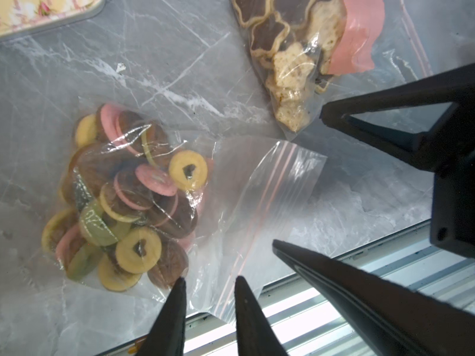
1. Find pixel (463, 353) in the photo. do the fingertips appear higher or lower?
higher
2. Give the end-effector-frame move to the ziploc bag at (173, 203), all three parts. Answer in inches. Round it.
left 1, then up 0, then forward 2
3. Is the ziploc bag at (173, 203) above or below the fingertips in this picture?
above
